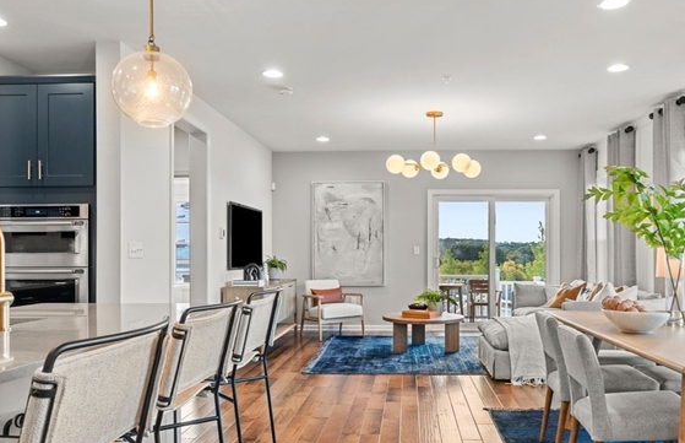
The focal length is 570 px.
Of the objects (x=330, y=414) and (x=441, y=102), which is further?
(x=441, y=102)

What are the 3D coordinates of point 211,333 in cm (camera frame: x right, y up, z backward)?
(-43, -38, -193)

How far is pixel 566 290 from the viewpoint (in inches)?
246

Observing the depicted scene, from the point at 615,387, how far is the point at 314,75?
347 centimetres

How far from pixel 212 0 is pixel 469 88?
2.60m

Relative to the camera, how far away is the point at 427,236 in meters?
8.49

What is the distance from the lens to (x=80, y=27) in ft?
13.3

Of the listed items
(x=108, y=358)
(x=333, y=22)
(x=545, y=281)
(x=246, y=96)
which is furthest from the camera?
(x=545, y=281)

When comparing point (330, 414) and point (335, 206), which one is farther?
point (335, 206)

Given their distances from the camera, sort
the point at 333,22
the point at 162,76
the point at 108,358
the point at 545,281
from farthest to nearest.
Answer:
the point at 545,281
the point at 333,22
the point at 162,76
the point at 108,358

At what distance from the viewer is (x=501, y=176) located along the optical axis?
8.39 m

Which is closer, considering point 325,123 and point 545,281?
point 325,123

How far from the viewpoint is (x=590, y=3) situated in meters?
3.40

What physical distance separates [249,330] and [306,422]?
1701 millimetres

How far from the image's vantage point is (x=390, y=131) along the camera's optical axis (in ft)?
23.8

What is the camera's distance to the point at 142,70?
2691mm

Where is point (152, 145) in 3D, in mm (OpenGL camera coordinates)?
(-1414, 558, -4486)

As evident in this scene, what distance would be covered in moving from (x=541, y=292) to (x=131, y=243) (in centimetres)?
511

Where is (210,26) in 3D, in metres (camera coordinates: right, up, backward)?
(-0.86, 1.28, -3.95)

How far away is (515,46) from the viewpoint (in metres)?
4.14

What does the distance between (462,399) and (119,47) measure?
12.0ft

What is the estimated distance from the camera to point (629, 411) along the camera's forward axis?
2220 mm

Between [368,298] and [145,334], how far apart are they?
24.4 ft
